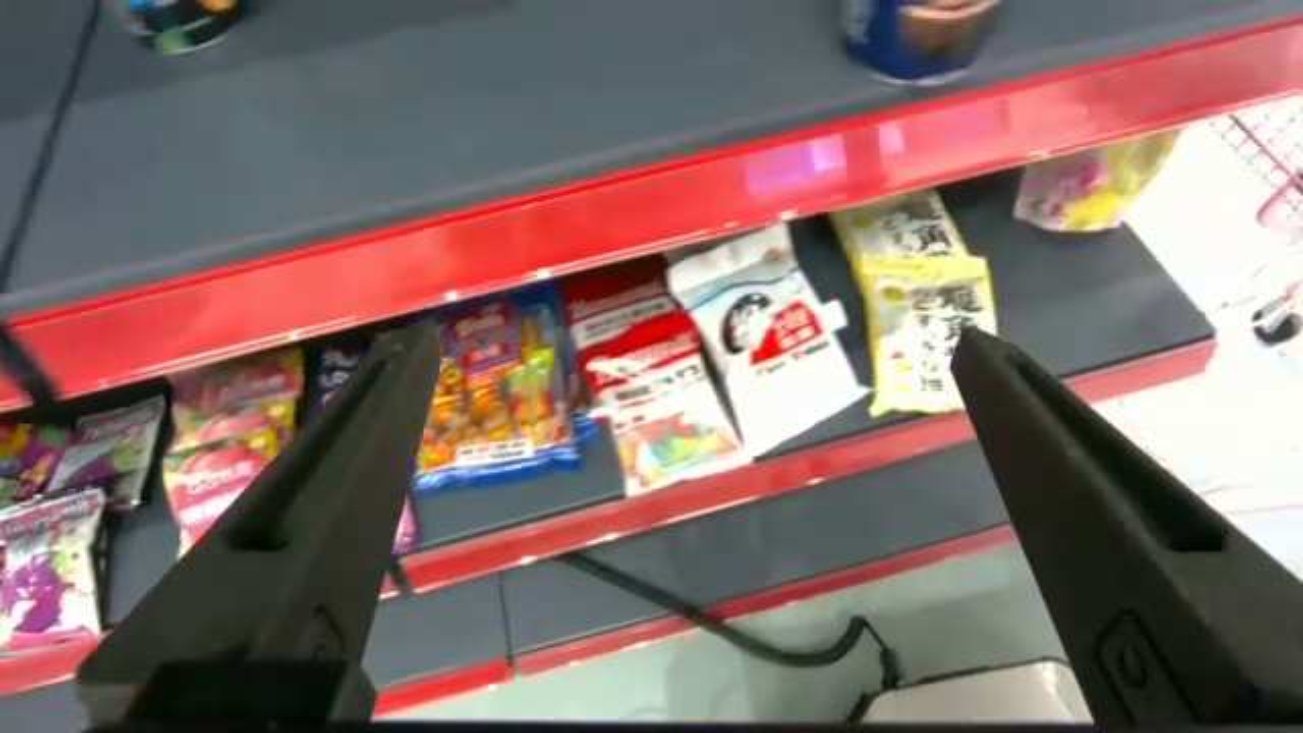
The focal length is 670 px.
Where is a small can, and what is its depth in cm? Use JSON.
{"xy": [917, 39], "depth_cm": 28.3}
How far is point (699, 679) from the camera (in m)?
1.003
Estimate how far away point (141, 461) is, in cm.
69.6
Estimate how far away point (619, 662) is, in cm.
101.5
